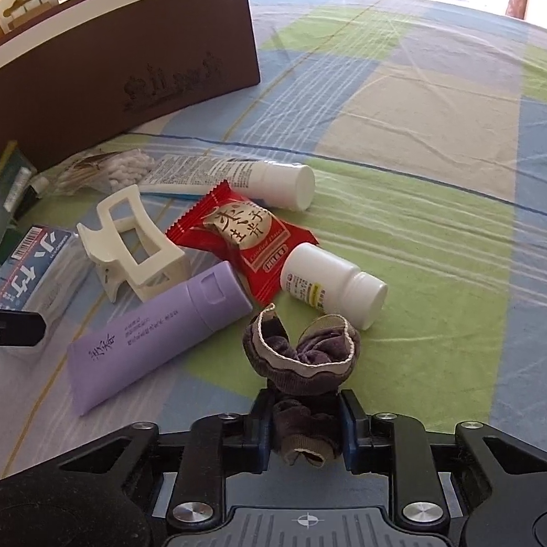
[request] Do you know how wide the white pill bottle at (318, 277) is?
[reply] approx. 2.7 cm
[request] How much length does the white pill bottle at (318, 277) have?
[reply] approx. 5.2 cm
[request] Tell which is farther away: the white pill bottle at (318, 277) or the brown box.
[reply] the brown box
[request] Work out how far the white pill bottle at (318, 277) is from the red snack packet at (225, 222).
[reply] approx. 6.0 cm
